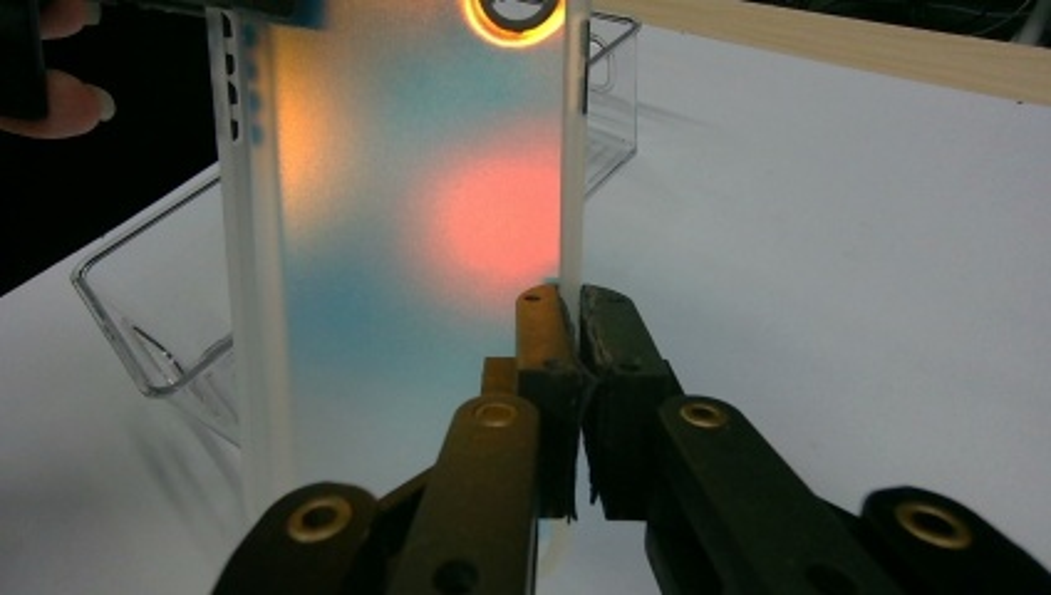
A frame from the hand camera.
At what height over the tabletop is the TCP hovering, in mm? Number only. 105
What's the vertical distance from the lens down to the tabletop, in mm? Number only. 196
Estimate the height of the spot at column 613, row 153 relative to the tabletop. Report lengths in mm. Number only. 0
